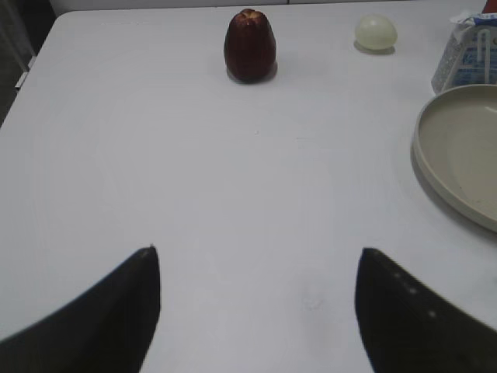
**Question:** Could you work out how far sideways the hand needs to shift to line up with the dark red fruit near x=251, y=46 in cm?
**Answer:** 0.4 centimeters left, approximately.

